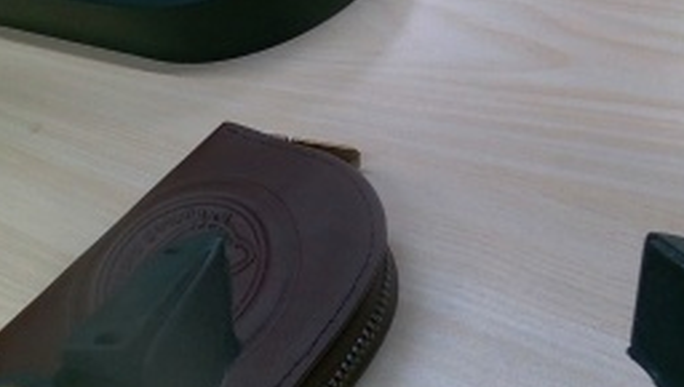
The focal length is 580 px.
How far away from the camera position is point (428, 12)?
0.779 ft

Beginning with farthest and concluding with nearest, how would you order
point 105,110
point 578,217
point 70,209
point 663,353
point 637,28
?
point 105,110
point 70,209
point 637,28
point 578,217
point 663,353

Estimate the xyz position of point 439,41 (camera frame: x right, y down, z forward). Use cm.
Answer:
(3.8, -5.8, 22.6)

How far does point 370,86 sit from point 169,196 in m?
0.09

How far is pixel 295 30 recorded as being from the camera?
0.820 feet

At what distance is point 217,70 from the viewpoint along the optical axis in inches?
9.97

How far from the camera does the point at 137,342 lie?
68 millimetres

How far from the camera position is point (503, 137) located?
0.622 ft

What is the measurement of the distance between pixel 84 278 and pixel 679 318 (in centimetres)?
15.0

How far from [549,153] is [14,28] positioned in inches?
11.31

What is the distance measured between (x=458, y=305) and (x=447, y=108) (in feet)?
0.25

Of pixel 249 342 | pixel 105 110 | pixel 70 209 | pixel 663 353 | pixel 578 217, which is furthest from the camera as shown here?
pixel 105 110

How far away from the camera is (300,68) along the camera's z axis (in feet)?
0.79

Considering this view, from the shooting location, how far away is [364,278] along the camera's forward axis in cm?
14.2

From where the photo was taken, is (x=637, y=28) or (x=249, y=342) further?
(x=637, y=28)

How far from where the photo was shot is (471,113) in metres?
0.20

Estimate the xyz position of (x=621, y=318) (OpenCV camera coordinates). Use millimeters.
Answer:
(72, 32, 144)

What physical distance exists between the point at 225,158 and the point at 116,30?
120 mm

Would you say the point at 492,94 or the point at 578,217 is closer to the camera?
the point at 578,217

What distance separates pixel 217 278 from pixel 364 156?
0.12m

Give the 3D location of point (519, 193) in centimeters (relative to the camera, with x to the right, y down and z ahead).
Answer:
(5.5, 0.0, 17.5)

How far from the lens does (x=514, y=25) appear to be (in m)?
0.22

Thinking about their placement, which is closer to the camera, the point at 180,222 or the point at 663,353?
the point at 663,353
